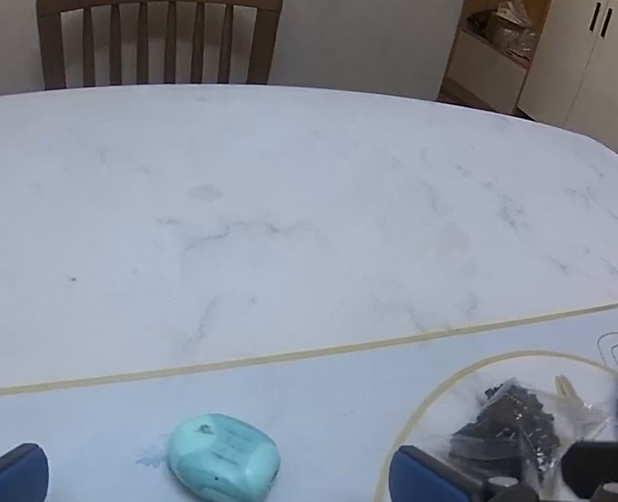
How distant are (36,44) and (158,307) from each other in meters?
0.931

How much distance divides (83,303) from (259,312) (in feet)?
0.273

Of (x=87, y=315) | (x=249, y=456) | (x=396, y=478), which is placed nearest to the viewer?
(x=396, y=478)

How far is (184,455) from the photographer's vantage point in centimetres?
16.2

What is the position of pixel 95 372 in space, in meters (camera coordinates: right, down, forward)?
(-0.087, 0.049, 0.200)

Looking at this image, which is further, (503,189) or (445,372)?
(503,189)

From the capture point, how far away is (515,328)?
0.281 meters

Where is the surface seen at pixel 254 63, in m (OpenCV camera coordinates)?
(-0.097, -0.372, 0.994)

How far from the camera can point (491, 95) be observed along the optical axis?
273.6 cm

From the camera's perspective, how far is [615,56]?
1.939 metres

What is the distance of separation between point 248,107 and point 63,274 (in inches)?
9.39

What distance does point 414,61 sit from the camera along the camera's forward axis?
4.227ft

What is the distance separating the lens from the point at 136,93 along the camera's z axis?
413 mm

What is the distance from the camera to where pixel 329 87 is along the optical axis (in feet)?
4.094

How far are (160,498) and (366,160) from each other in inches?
11.40

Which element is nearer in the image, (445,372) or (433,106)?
(445,372)

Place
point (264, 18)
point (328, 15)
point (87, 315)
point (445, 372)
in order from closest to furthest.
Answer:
point (87, 315), point (445, 372), point (264, 18), point (328, 15)

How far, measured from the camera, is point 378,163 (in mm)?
391

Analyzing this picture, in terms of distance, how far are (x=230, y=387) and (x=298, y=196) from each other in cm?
15.6

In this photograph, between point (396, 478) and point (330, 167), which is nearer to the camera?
point (396, 478)

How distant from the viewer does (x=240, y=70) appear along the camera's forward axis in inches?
40.63

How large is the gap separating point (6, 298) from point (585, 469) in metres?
0.249

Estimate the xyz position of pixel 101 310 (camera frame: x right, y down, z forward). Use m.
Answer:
(-0.094, 0.026, 0.227)
